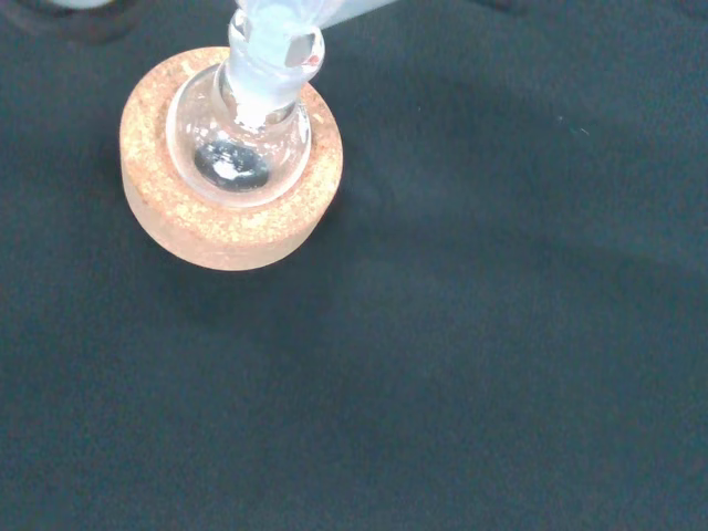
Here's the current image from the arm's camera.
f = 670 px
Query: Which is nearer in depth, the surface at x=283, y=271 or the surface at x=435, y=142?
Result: surface at x=283, y=271
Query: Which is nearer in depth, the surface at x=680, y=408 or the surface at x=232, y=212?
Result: surface at x=232, y=212
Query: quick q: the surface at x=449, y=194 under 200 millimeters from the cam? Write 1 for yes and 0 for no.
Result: 0
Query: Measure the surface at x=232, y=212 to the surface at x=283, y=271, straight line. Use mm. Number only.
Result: 38
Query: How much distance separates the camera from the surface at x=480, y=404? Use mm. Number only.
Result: 270
